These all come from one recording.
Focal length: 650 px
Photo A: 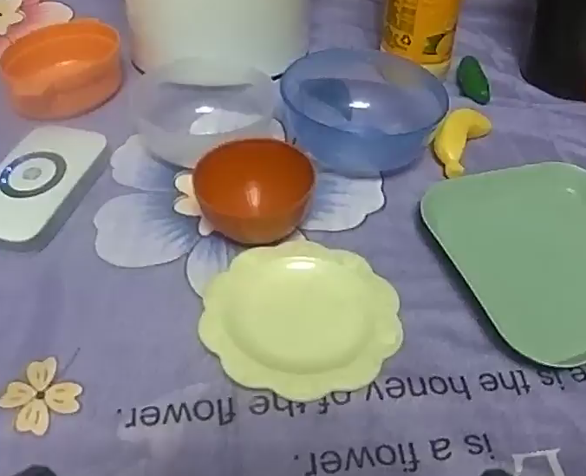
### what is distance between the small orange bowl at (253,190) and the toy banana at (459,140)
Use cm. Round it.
14 centimeters

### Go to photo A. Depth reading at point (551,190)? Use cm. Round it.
39 centimeters

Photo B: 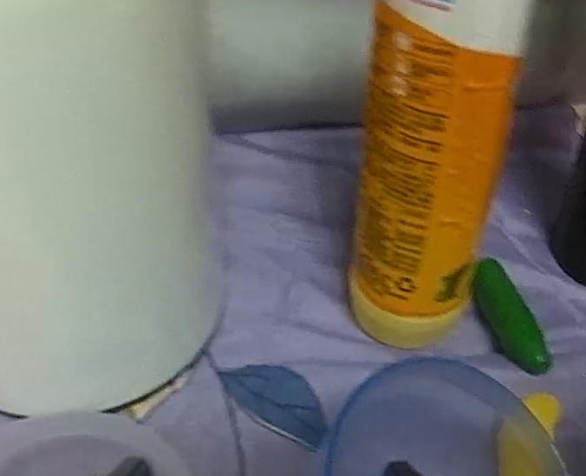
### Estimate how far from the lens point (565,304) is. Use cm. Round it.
30 centimeters

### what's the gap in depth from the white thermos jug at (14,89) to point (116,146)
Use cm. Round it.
3 centimeters

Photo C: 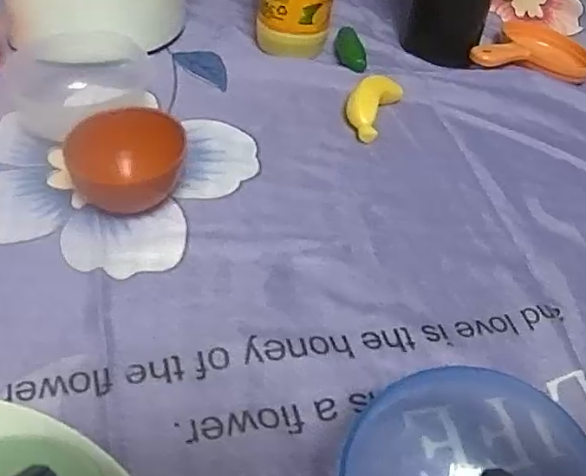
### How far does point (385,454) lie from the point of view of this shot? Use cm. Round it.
25 centimeters

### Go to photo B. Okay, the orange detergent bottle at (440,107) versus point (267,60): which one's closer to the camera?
the orange detergent bottle at (440,107)

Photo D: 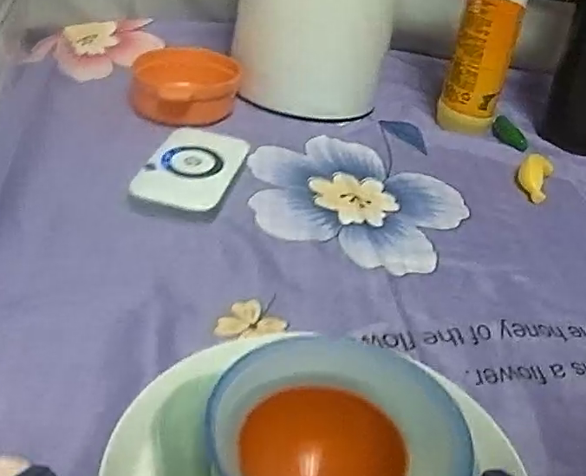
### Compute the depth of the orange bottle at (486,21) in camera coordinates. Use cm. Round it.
52 centimeters

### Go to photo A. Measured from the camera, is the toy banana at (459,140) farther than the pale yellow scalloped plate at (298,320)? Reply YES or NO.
YES

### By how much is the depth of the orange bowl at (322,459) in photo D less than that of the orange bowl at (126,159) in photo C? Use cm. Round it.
8 centimeters

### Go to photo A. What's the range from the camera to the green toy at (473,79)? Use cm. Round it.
45 centimeters

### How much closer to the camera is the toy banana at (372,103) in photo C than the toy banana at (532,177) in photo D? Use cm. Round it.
11 centimeters

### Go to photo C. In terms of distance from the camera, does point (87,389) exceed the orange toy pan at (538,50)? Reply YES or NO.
NO

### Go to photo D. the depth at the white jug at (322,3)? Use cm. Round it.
50 centimeters

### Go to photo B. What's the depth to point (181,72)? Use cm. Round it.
21 centimeters

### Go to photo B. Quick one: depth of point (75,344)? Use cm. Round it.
23 centimeters

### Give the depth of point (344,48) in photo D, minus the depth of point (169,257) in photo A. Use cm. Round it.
19 centimeters

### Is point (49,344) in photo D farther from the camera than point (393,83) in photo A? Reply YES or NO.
NO

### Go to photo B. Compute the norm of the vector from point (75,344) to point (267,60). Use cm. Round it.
19 centimeters

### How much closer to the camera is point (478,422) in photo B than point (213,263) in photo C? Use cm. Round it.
13 centimeters

